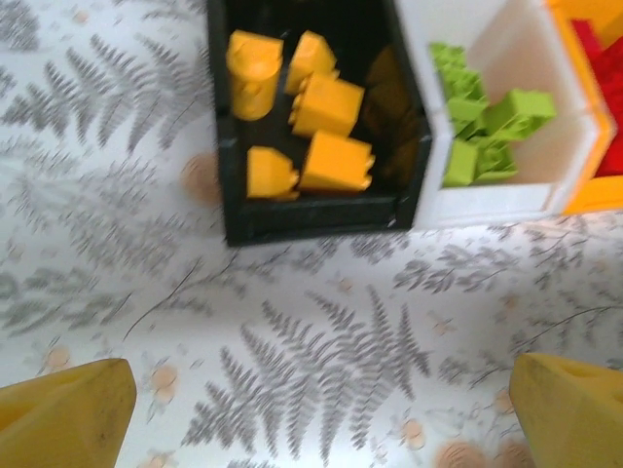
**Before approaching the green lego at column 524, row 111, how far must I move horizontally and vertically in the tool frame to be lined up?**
The sideways and vertical offset from the gripper's axis to the green lego at column 524, row 111 is 13.9 centimeters right and 3.6 centimeters up.

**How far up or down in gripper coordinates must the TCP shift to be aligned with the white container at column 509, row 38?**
In gripper coordinates, the vertical correction needed to align with the white container at column 509, row 38 is 8.2 centimeters up.

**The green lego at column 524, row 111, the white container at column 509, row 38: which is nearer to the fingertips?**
Of the two candidates, the green lego at column 524, row 111 and the white container at column 509, row 38, the one nearest the TCP is the green lego.

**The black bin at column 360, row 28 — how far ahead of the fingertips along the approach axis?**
The along-axis distance from the fingertips to the black bin at column 360, row 28 works out to 24.8 centimeters.

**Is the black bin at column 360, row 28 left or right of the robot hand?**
To bring the tool in line with the black bin at column 360, row 28, nudge it right.

